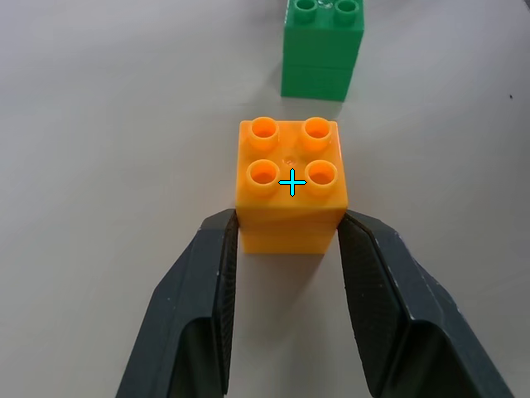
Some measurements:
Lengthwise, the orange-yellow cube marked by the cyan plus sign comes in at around 4.4 centimeters.
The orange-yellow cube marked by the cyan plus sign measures 3.1 centimeters across.
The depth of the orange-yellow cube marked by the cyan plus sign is 9.4 centimeters.
